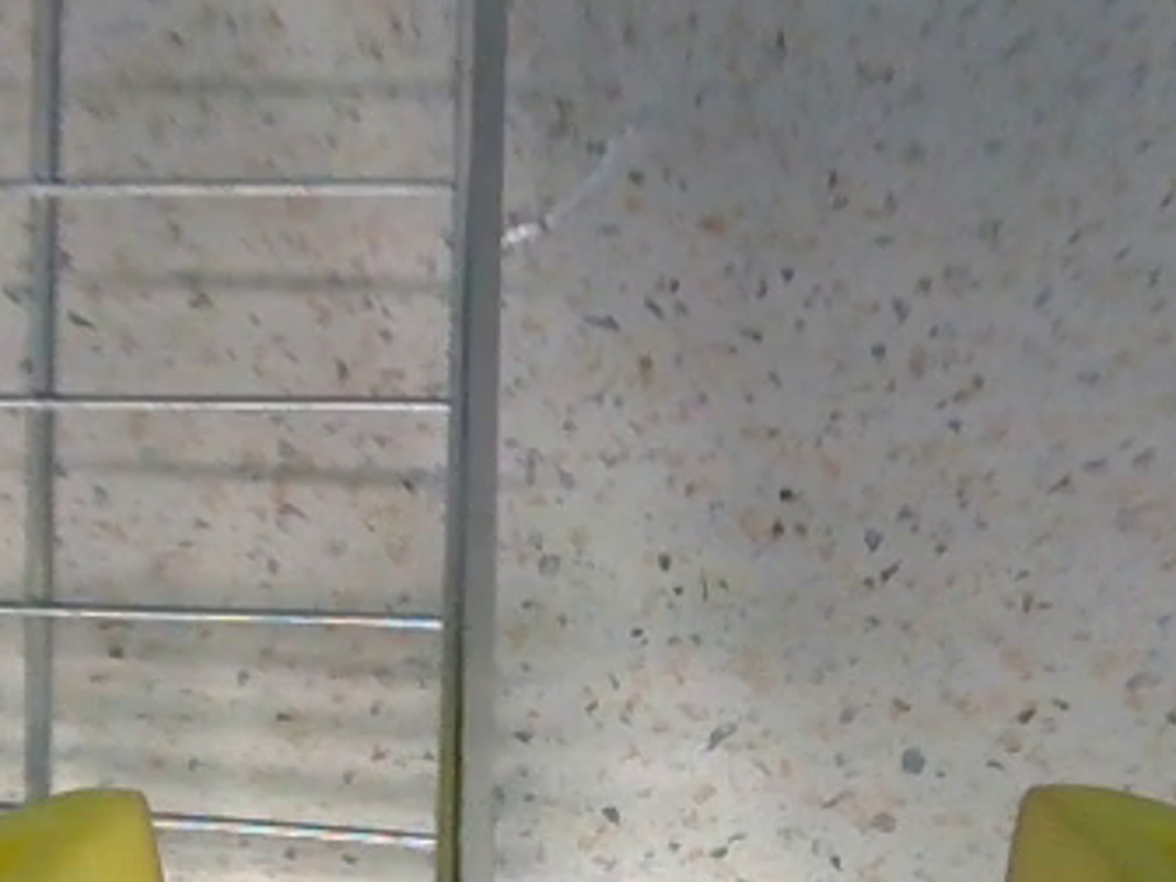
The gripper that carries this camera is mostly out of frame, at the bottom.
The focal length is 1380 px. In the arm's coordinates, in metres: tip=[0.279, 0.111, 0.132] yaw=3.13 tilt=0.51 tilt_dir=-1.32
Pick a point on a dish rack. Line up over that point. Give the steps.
Dish rack: pixel (78, 211)
Going straight down, the gripper lands at: (688, 597)
Error right in the picture ≈ -0.098 m
Error up in the picture ≈ 0.062 m
Picture right, in the arm's axes = (cos(yaw), sin(yaw)) = (cos(3.13), sin(3.13)) = (-1.000, 0.012)
Picture up, in the arm's axes = (-sin(yaw), cos(yaw)) = (-0.012, -1.000)
Move = error right × picture right + error up × picture up = -0.098 × (-1.000, 0.012) + 0.062 × (-0.012, -1.000) = (0.097, -0.063) m
Goal = tip + move = (0.279, 0.111) + (0.097, -0.063) = (0.376, 0.048) m
Length of the move = √(0.097² + (-0.063)²) = 0.116 m
Lined up before the move (within 0.02 m)? 0.116 ≥ 0.02, so no
